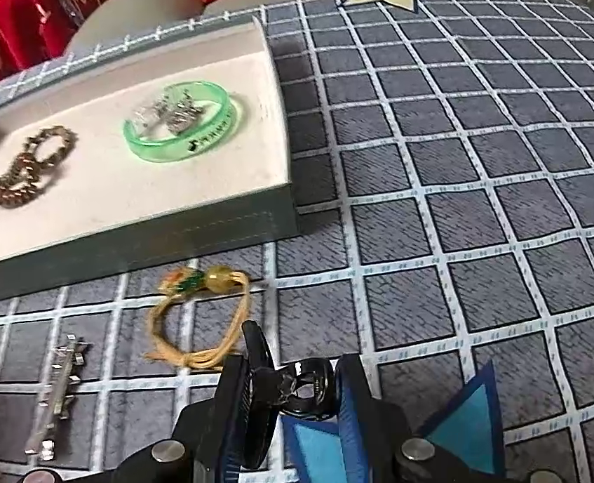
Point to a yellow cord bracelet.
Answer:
[200,323]

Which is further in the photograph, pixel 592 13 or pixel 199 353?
pixel 592 13

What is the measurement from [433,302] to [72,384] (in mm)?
170

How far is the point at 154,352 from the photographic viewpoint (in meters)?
0.183

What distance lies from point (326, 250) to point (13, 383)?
6.99 inches

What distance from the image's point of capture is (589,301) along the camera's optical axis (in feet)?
0.534

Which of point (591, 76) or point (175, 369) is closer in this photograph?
point (175, 369)

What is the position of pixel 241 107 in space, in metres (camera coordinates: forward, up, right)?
(0.287, 0.092, -0.038)

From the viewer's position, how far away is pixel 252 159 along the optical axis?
25.1cm

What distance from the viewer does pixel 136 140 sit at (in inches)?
10.09

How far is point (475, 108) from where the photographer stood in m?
0.256

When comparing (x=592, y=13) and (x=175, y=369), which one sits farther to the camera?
(x=592, y=13)

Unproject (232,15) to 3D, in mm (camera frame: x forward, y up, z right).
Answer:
(412, 241, -67)

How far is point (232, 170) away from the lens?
24.7 cm

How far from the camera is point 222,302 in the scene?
194 mm

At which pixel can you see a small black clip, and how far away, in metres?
(294,386), 0.115 metres

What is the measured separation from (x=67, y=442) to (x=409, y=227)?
0.625 ft

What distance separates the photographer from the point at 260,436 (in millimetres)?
111

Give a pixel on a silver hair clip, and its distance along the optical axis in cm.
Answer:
(59, 393), 17.2 cm

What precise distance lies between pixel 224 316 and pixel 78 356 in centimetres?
7.7
